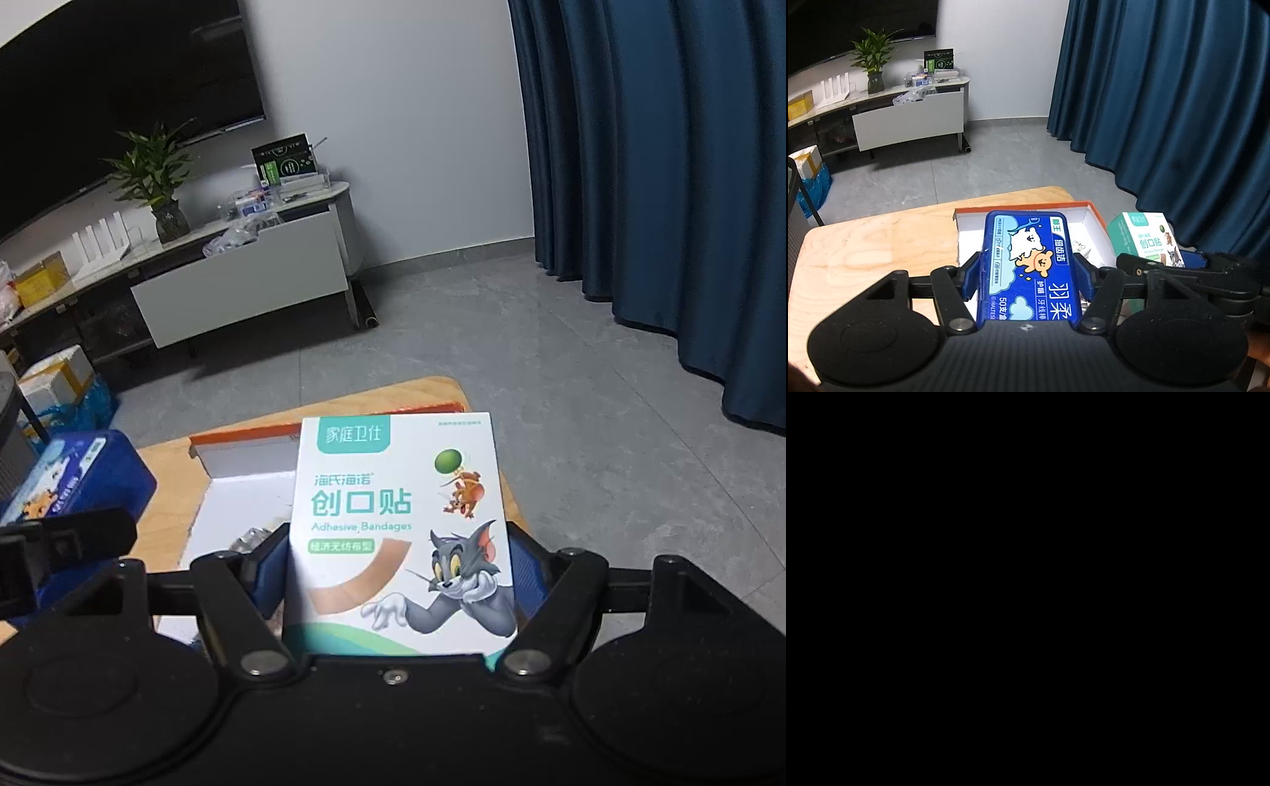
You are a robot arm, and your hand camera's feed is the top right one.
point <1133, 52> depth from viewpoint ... 90.7 cm.
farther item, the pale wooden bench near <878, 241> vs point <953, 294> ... The pale wooden bench near <878, 241>.
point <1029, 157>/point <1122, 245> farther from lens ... Point <1029, 157>.
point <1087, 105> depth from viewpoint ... 133.4 cm.
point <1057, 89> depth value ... 150.8 cm.
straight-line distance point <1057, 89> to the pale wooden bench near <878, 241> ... 158.3 cm.
